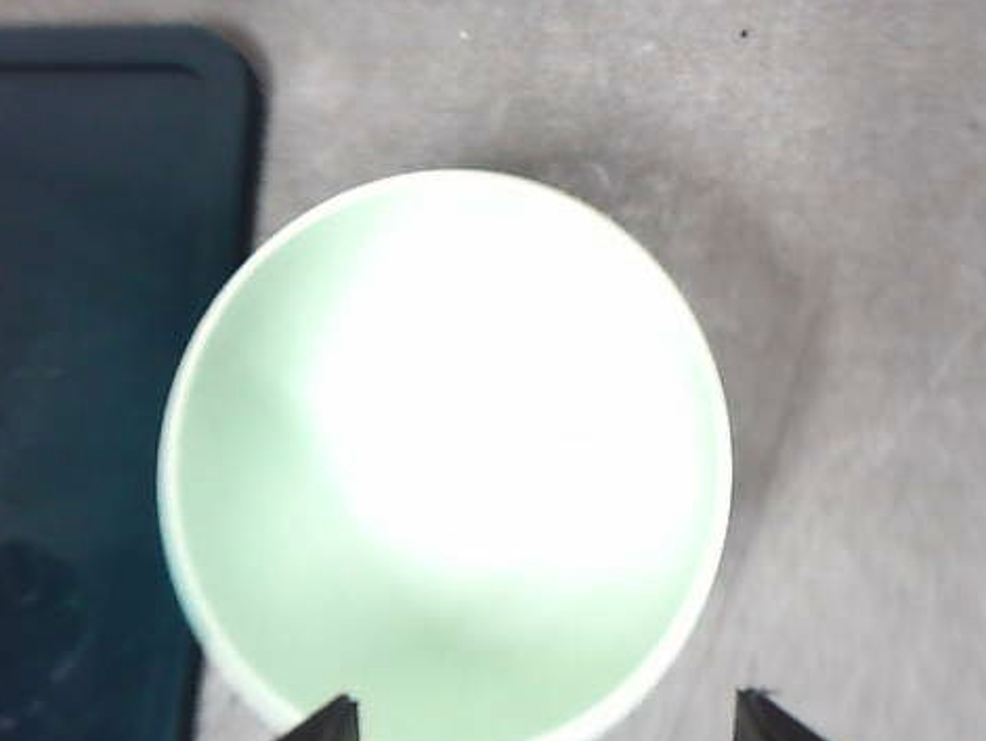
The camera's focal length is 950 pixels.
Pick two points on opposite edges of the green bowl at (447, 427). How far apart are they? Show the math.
Physical size ≈ 13.8 cm
Edge pixels: (194, 338), (699, 609)
Size in pixels = √((699 - 194)² + (609 - 338)²) = 573 px
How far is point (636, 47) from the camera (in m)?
0.262
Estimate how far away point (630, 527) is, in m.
0.251
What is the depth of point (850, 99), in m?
0.249
